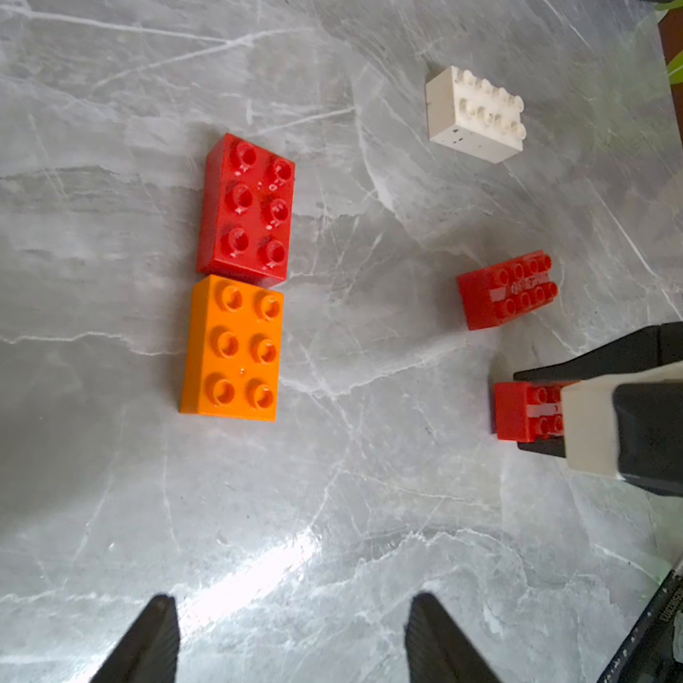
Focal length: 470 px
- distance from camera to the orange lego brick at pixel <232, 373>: 17.0 cm
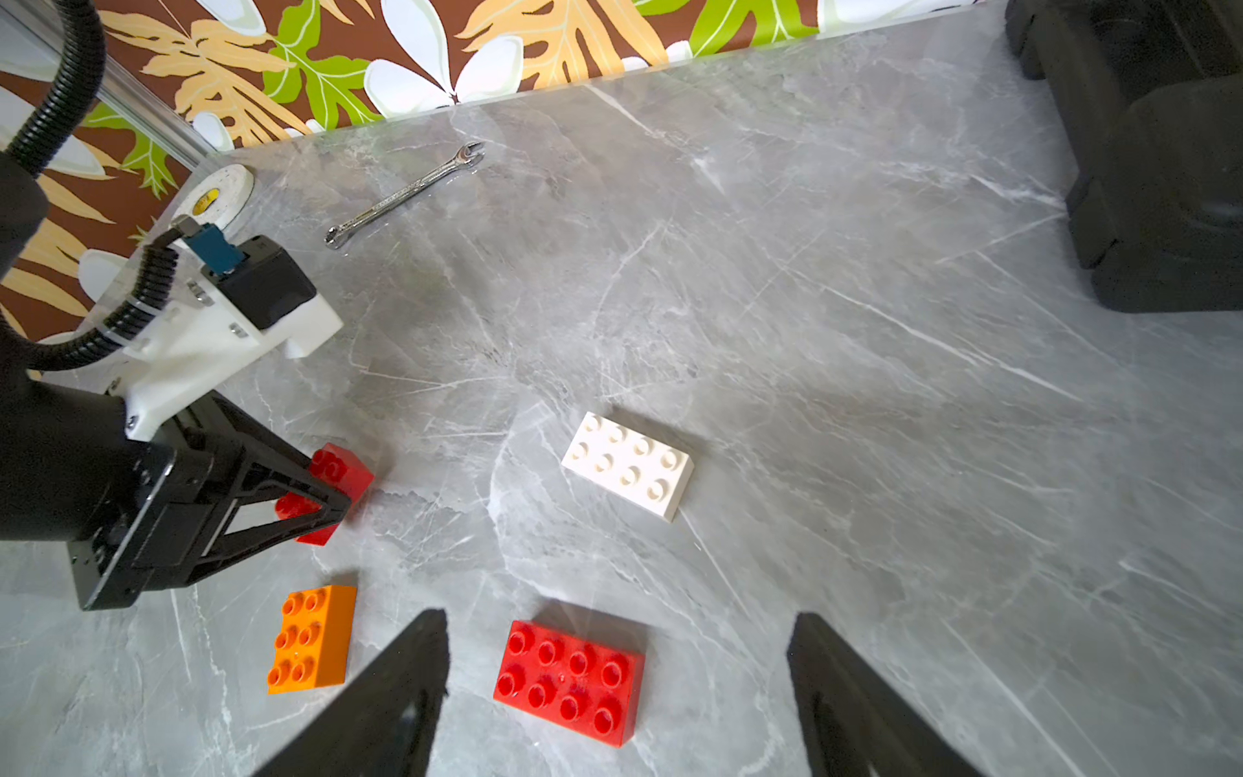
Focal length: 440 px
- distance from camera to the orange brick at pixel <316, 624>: 24.7 cm
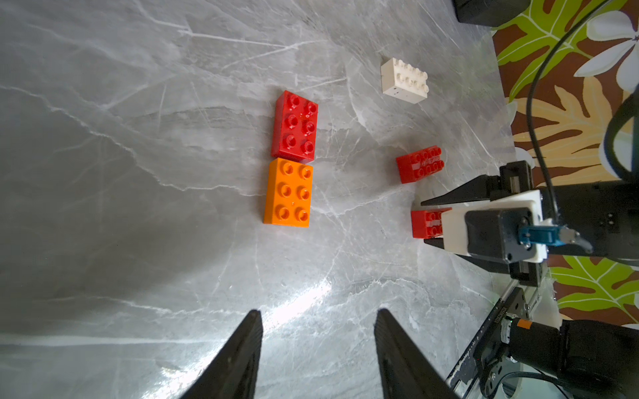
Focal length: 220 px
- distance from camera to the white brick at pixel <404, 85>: 26.8 cm
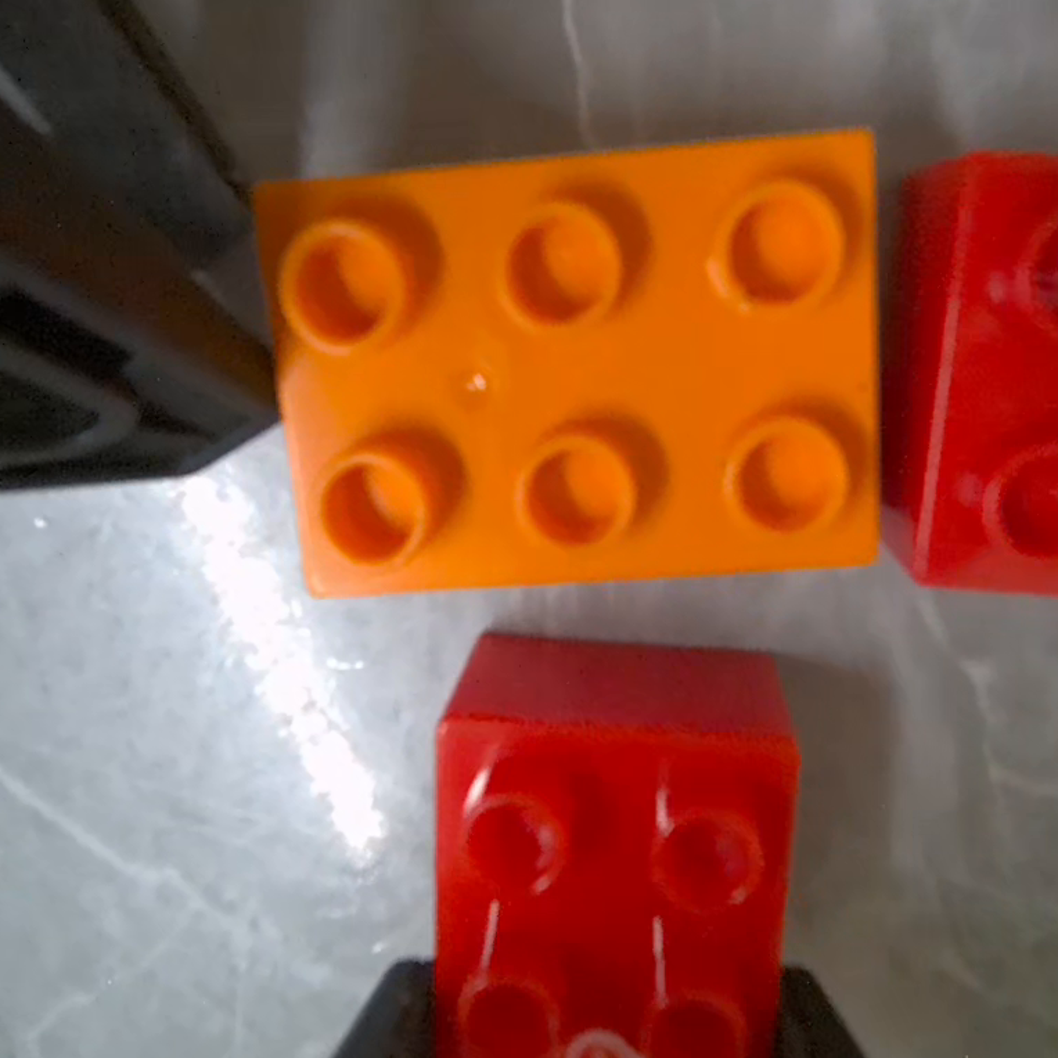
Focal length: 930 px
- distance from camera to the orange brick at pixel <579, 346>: 7.3 cm
